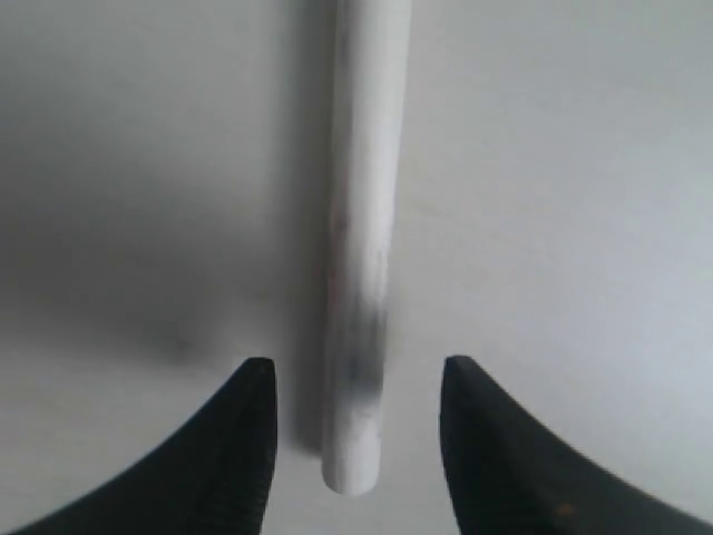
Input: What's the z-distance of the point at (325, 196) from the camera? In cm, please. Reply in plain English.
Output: 12.7 cm, roughly.
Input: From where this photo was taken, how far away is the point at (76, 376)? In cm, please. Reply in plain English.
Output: 13.8 cm from the camera.
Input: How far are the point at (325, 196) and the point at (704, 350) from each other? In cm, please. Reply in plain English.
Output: 10.7 cm
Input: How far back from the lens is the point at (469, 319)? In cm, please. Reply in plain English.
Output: It's roughly 13.9 cm from the lens.
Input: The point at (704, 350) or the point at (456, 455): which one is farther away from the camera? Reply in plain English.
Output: It's the point at (704, 350).
